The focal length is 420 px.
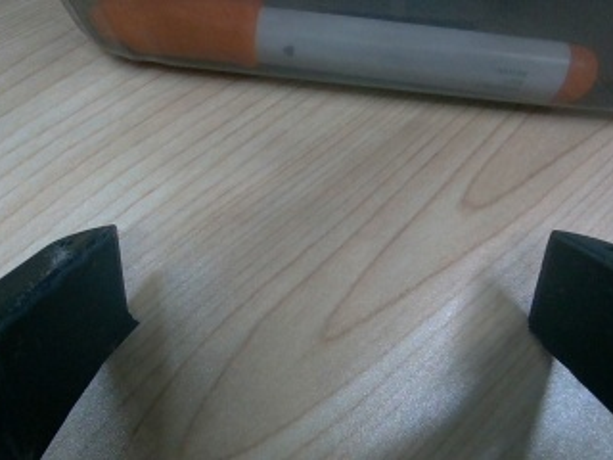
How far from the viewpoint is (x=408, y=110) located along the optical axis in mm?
126

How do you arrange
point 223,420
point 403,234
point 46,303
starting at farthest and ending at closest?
1. point 403,234
2. point 223,420
3. point 46,303

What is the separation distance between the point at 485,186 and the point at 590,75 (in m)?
0.040

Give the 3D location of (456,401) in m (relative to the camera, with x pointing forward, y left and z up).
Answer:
(0.092, -0.033, -0.038)

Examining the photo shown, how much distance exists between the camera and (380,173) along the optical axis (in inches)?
4.56

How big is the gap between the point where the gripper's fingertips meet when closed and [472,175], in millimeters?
47

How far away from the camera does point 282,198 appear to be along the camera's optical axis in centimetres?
11.1

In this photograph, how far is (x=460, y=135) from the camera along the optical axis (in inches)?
4.83

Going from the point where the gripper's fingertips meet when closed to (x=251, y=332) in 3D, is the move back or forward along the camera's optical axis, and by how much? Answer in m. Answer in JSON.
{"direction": "back", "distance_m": 0.018}

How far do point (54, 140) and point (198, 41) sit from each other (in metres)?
0.049

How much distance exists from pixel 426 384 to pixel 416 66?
82mm

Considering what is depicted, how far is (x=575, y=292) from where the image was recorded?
0.077 meters

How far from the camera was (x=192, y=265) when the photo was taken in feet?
0.334

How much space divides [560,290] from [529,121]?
6.6 centimetres

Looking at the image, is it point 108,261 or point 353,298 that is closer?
point 108,261

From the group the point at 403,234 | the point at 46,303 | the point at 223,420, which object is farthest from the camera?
the point at 403,234

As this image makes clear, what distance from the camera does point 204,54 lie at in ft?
0.383

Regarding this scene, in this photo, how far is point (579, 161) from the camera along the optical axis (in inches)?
4.76

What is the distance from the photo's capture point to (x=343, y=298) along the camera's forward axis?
100 mm

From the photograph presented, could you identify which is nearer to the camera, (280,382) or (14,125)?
(280,382)

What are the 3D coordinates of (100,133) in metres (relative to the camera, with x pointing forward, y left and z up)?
(0.116, 0.059, 0.028)

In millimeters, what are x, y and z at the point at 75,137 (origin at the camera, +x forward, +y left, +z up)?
(115, 66, 26)

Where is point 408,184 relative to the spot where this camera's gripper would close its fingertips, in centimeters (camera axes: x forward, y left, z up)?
(0.1, -2.3, 2.0)

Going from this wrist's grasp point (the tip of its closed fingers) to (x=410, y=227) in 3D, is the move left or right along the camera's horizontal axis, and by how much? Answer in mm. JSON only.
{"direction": "right", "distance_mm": 22}

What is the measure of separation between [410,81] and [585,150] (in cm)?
5.5

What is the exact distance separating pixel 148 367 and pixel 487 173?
10.1cm
